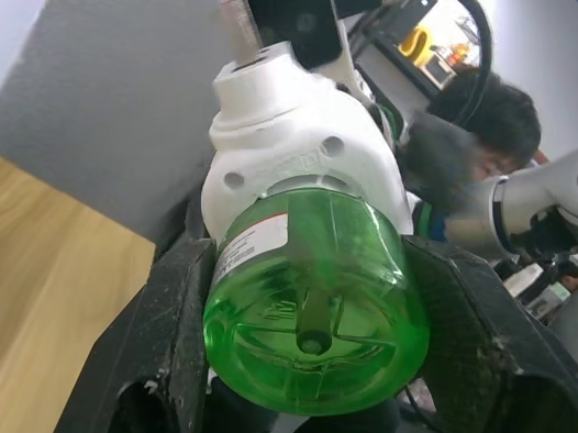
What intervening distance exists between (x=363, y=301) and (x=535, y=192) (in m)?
0.268

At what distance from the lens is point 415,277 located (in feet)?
0.279

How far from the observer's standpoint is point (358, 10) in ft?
0.541

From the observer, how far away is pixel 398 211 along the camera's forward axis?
0.125 m

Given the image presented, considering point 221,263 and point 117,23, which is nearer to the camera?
point 221,263

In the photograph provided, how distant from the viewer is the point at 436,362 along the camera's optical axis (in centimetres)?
7.9

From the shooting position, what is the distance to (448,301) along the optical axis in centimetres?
7.4

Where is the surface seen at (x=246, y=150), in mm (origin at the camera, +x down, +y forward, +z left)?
(-19, 122, 12)

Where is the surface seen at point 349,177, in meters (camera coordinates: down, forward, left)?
(-0.011, 0.120, -0.017)

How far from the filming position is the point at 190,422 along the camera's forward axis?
6.6 cm

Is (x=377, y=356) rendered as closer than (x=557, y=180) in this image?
Yes

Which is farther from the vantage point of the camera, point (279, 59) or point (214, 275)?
point (279, 59)

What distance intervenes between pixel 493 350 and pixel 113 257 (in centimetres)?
50.5

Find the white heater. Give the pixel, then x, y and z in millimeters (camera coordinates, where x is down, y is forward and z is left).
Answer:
[296,142], at (-20, 120, -2)

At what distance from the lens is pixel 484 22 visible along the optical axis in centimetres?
20.1

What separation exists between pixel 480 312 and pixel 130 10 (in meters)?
0.720

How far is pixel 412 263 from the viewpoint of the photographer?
87 millimetres

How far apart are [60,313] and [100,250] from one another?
0.406ft
